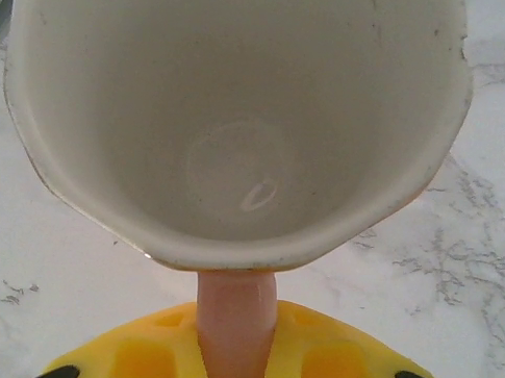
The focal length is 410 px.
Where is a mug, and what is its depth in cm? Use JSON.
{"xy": [237, 108], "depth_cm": 12.8}
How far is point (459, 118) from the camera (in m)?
0.064
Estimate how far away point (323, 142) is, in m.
0.113
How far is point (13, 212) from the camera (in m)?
0.181
